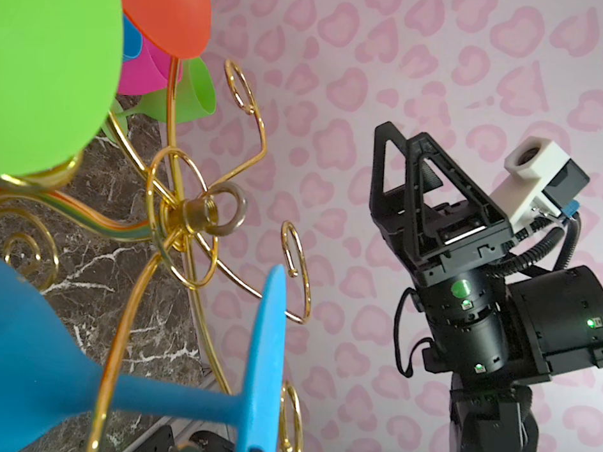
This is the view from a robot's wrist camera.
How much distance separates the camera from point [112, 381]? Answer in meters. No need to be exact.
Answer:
0.09 m.
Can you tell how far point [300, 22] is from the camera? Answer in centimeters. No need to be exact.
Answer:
80 cm.
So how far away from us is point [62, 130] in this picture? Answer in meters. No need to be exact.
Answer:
0.08 m.
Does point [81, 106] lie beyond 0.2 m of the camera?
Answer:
No.
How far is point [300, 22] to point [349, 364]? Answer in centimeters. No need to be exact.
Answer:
60 cm.
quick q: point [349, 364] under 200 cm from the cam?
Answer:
Yes.
